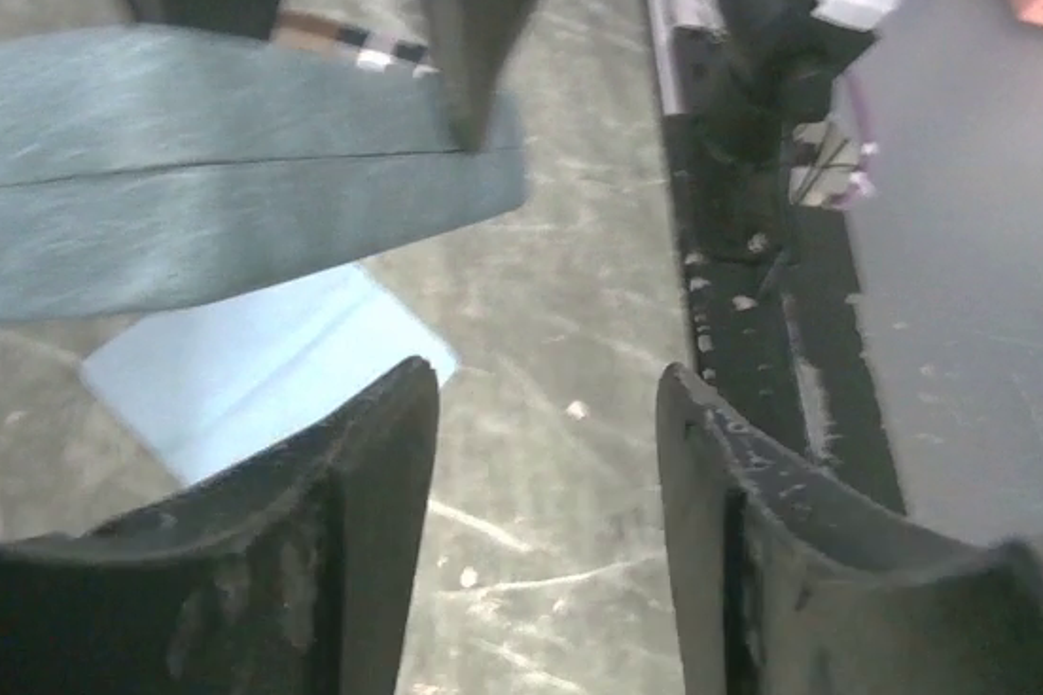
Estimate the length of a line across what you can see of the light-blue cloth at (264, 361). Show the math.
Physical span: about 14.9 cm
Edge pixels: (121, 419), (404, 306)
Span in pixels = sqrt((404 - 121)^2 + (419 - 306)^2) = 305 px
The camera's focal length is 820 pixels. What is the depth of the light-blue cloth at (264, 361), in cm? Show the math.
Depth = focal length * physical span / span in pixels = 820 * 14.9 / 305 = 40.1 cm
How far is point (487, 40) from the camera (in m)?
0.182
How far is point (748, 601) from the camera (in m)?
0.088
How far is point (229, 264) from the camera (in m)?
0.103
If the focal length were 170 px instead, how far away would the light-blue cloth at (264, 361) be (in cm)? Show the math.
Depth = focal length * physical span / span in pixels = 170 * 14.9 / 305 = 8.3 cm
